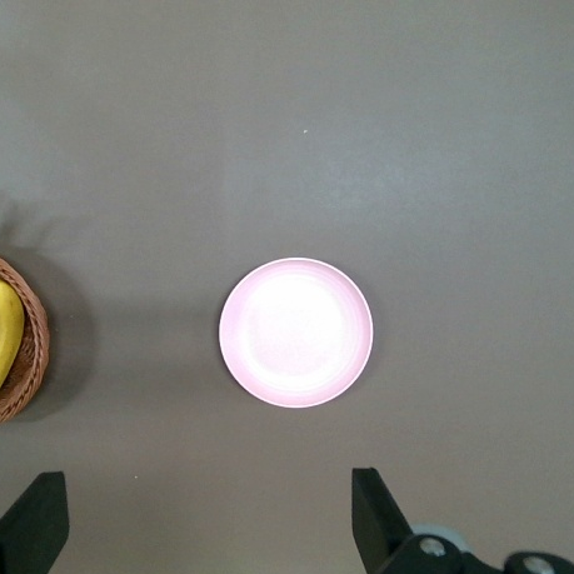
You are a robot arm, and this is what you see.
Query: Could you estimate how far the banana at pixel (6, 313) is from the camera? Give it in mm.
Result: 601
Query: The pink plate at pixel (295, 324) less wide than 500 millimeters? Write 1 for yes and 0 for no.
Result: 1
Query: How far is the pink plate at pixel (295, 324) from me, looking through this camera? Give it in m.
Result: 0.631
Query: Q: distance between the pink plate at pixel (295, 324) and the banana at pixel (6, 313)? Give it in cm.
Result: 36.5
